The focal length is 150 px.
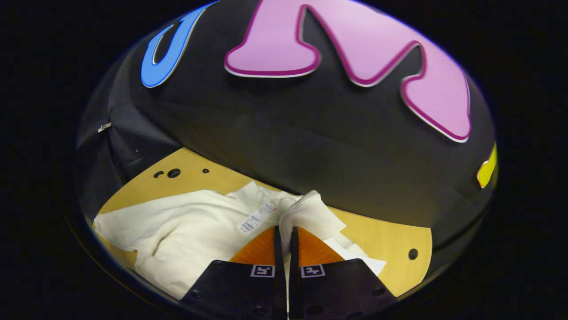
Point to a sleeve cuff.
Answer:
(306,213)

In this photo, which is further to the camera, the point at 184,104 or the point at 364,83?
the point at 184,104

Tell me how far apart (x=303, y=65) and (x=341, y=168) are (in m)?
0.20

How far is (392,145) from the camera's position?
165 mm

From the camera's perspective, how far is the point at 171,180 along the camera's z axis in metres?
0.38

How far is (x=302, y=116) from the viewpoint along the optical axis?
0.19 meters

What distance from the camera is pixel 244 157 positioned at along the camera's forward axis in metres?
0.34

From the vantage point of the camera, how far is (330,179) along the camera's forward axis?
0.28 m

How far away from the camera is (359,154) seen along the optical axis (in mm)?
203

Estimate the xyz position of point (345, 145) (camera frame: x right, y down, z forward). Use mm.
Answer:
(93, -32, 200)

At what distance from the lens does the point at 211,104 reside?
220 millimetres

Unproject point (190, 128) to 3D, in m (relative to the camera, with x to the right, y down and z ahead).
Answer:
(-0.260, -0.109, 0.318)

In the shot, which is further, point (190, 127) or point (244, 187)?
point (244, 187)

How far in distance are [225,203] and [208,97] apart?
28.8 cm

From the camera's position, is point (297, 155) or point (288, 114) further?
point (297, 155)

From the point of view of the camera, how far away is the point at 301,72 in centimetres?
12.9

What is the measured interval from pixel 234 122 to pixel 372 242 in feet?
1.54

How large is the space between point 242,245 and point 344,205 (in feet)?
0.90
